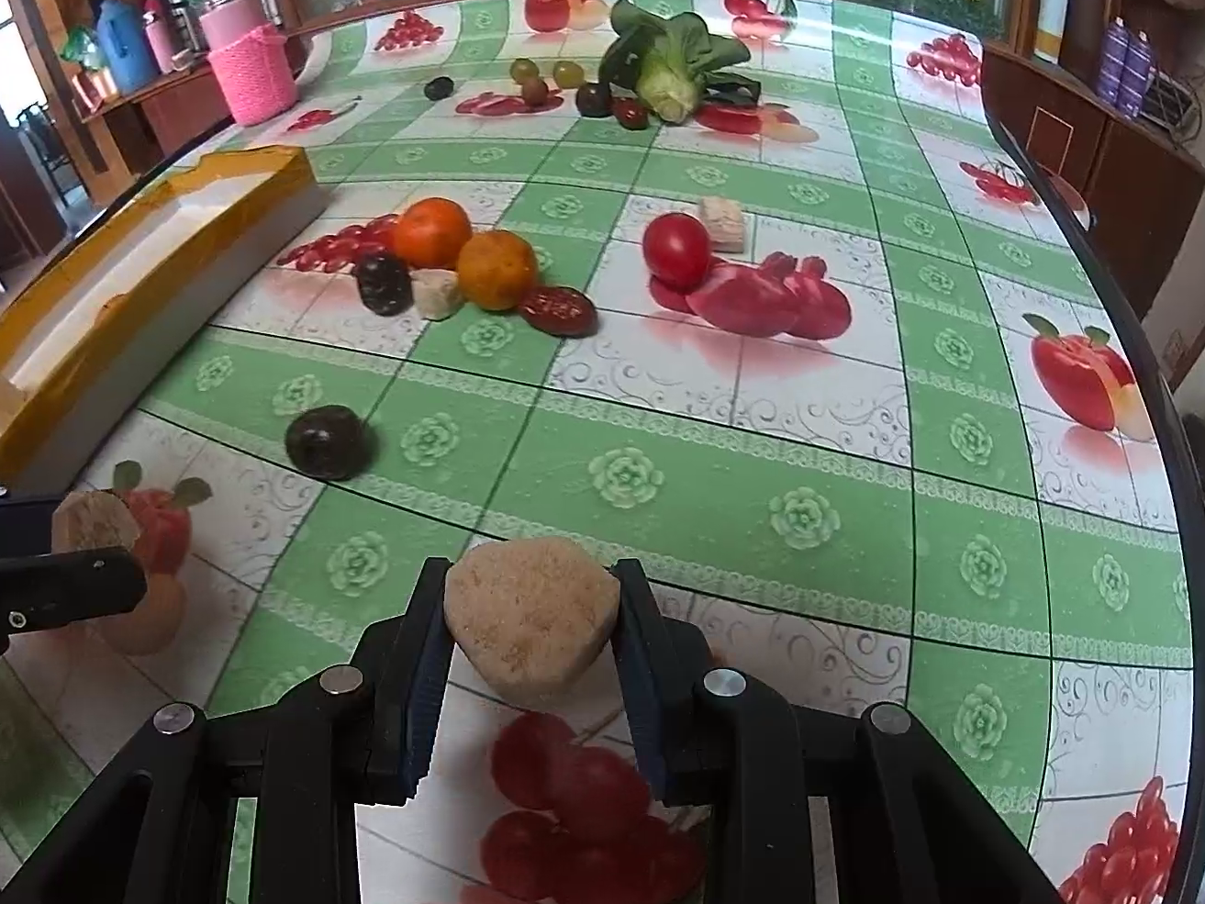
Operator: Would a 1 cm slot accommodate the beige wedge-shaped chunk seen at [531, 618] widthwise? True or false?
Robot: False.
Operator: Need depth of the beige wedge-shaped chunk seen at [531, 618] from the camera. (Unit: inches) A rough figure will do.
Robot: 4
